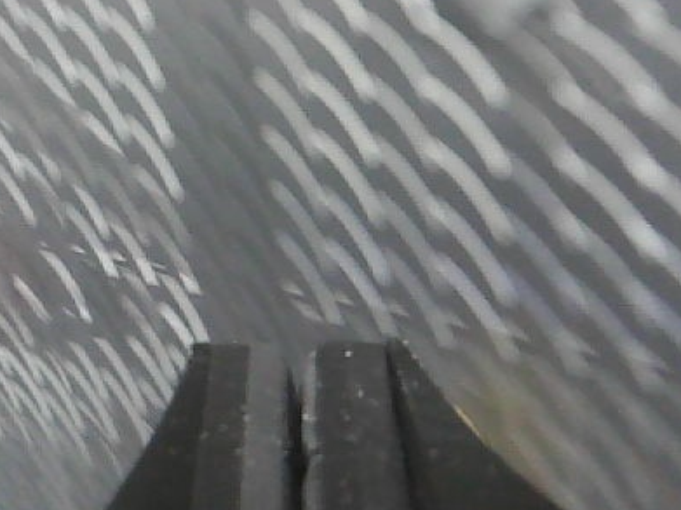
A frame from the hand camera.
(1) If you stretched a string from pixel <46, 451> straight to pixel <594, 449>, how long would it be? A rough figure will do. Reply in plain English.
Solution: Pixel <46, 451> and pixel <594, 449> are 225 millimetres apart.
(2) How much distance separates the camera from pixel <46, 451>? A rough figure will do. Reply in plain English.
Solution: The estimated depth of pixel <46, 451> from the camera is 357 millimetres.
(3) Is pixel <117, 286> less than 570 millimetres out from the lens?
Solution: yes
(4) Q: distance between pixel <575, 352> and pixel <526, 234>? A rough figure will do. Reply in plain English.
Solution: Going straight from pixel <575, 352> to pixel <526, 234> covers 33 millimetres.
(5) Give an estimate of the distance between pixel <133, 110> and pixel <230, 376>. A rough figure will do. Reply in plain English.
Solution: Pixel <230, 376> lies at a distance from pixel <133, 110> of about 175 millimetres.
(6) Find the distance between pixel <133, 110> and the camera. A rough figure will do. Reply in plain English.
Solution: The depth at pixel <133, 110> is 259 millimetres.
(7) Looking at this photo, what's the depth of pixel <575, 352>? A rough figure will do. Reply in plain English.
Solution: The distance from the camera to pixel <575, 352> is 224 millimetres.
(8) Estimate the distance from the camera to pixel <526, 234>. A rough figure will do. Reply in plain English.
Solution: Looking through the camera, pixel <526, 234> is about 217 millimetres away.
